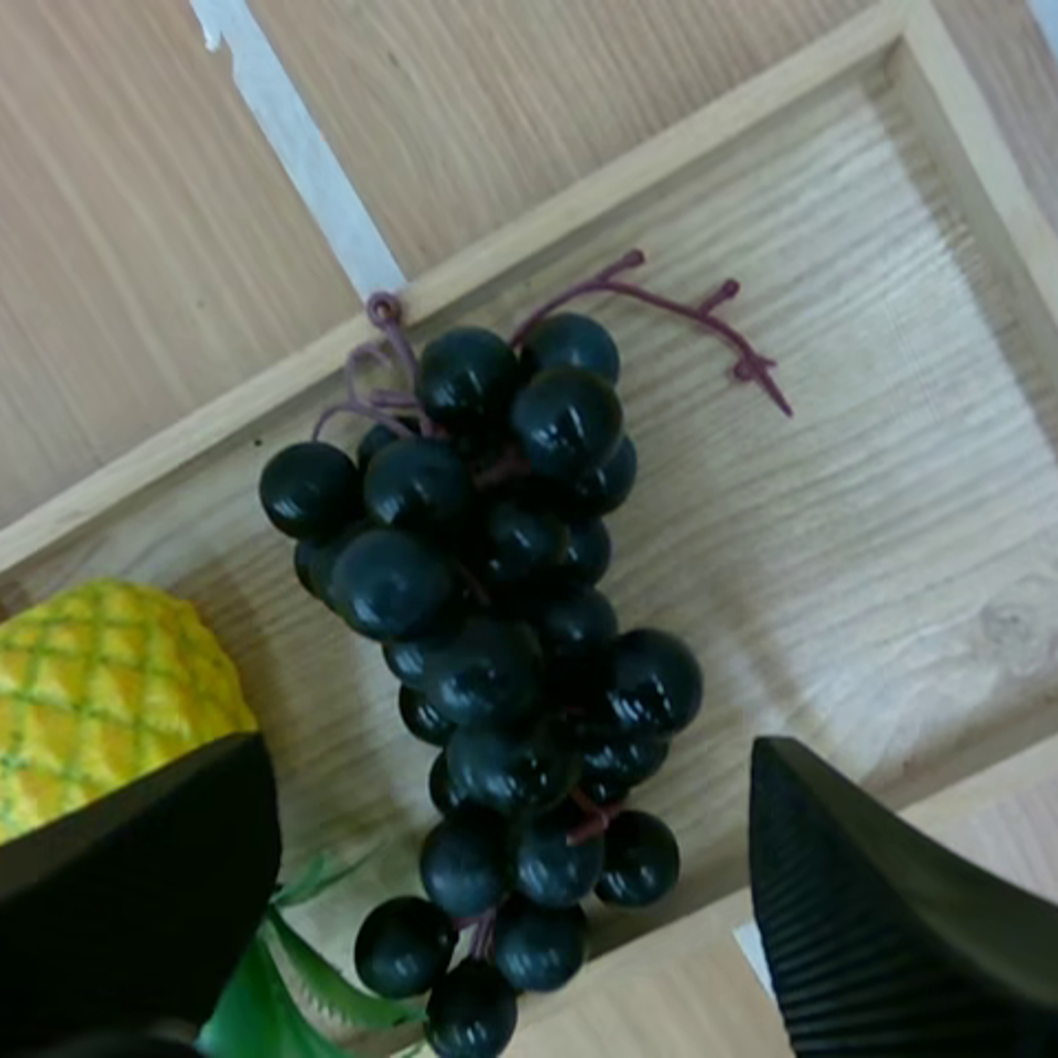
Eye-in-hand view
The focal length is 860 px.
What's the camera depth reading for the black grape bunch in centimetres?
About 15.7 cm
